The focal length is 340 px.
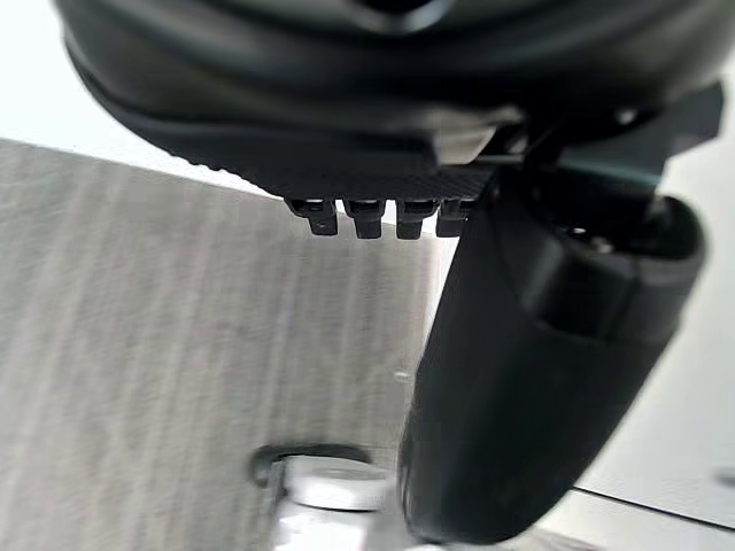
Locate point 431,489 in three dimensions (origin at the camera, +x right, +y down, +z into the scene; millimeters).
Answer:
(10, 40, 71)

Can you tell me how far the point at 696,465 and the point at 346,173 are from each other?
0.272 metres

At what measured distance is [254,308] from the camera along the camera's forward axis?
58.9cm

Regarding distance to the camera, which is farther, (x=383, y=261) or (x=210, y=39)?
(x=383, y=261)

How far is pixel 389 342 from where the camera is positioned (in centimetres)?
64.1

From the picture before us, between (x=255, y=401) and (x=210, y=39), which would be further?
(x=255, y=401)

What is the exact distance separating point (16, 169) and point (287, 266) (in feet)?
1.452

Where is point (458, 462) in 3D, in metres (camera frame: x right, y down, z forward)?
(0.014, 0.031, 0.063)

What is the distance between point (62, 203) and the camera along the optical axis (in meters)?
0.540

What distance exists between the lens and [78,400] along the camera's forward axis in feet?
1.616

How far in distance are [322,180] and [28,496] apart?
66.9 cm

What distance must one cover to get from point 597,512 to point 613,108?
31.6 cm

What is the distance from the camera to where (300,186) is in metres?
0.070

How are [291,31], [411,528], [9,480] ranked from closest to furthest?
1. [291,31]
2. [411,528]
3. [9,480]

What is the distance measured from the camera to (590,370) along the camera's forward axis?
48 mm

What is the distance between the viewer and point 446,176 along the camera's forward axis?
2.38 inches

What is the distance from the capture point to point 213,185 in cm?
61.6

